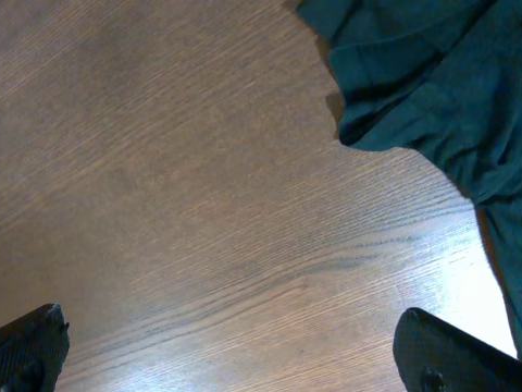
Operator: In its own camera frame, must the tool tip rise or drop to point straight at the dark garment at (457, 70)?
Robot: Up
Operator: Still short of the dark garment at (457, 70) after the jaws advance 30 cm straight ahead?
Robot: Nope
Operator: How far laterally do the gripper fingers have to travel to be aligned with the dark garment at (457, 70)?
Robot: Right: 15 cm
